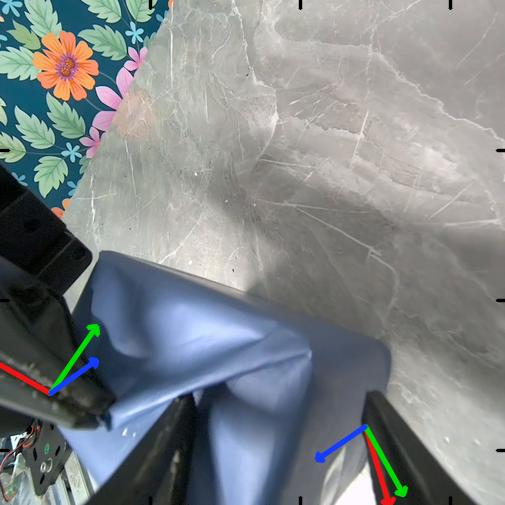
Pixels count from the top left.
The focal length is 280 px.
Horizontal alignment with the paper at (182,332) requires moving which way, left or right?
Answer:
left
